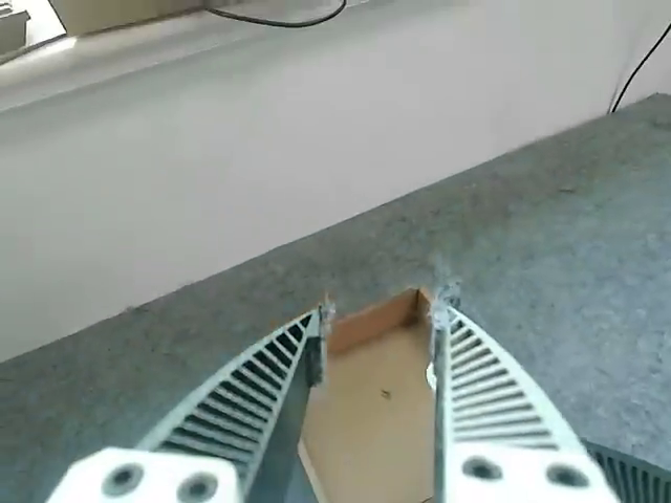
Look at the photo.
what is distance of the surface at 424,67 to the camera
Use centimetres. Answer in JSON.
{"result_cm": 48.9}
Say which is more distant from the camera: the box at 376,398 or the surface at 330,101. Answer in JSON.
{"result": "surface at 330,101"}
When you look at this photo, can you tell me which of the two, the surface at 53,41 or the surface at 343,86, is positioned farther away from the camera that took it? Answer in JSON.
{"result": "surface at 343,86"}
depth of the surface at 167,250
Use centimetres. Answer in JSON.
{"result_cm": 48.1}
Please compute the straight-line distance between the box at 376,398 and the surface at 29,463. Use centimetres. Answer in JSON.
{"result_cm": 29.6}
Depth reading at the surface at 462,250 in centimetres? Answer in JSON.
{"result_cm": 50.0}
